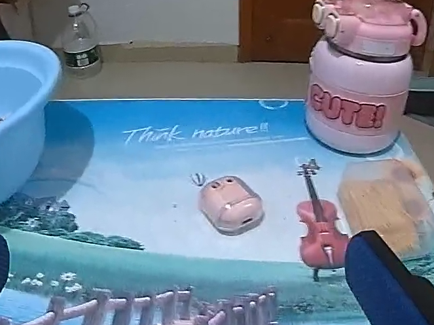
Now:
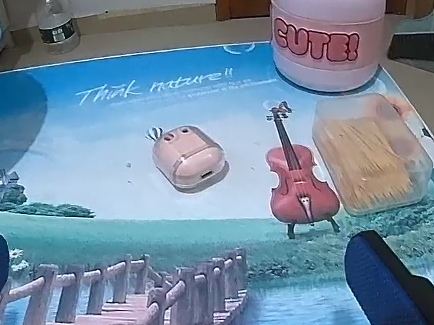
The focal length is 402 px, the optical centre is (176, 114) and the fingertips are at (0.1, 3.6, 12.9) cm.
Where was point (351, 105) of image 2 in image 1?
[372, 167]
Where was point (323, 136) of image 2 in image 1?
[346, 194]
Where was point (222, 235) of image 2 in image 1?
[257, 274]
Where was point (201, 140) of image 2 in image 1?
[244, 191]
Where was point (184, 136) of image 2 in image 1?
[229, 186]
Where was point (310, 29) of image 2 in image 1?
[344, 97]
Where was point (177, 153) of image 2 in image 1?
[222, 200]
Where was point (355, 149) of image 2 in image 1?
[373, 207]
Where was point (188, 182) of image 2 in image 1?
[230, 226]
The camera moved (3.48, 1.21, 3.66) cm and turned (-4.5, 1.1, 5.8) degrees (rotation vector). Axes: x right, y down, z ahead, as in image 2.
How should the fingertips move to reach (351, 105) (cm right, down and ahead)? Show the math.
In image 1: (372, 167)
Lens distortion: too large to triangulate
Depth ≈ 33.0 cm
Right of the camera ≈ 15.4 cm
Down from the camera ≈ -0.8 cm
Offset = (right, down, depth) - fingertips = (15.4, -0.8, 33.0) - (0.1, 3.6, 12.9) = (15.3, -4.4, 20.1) cm
Between the fingers? no
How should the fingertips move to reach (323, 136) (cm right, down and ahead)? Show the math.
In image 1: (346, 194)
Lens distortion: too large to triangulate
Depth ≈ 28.4 cm
Right of the camera ≈ 10.9 cm
Down from the camera ≈ 1.6 cm
Offset = (right, down, depth) - fingertips = (10.9, 1.6, 28.4) - (0.1, 3.6, 12.9) = (10.8, -2.0, 15.5) cm
Between the fingers? no
